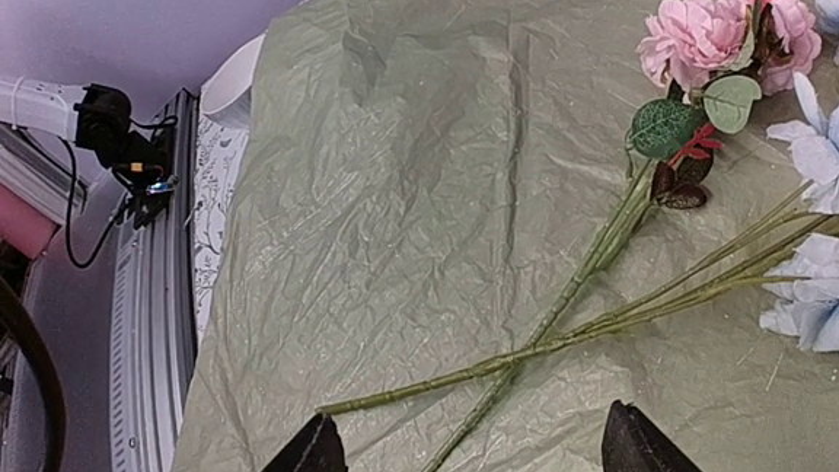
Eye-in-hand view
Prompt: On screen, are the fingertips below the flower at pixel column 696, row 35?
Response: Yes.

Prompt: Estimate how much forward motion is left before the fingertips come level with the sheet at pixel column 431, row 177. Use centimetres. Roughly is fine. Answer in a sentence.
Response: Looking down the gripper's axis, the fingertips are behind the sheet at pixel column 431, row 177 by 25 centimetres.

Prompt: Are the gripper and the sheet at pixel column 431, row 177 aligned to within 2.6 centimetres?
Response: No.

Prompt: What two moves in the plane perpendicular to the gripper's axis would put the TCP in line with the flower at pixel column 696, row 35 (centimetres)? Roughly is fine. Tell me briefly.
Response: Move 12 centimetres to the right and 6 centimetres up.

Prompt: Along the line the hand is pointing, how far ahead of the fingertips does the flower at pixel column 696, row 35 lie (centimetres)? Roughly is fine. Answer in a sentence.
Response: The along-axis distance from the fingertips to the flower at pixel column 696, row 35 works out to 19 centimetres.

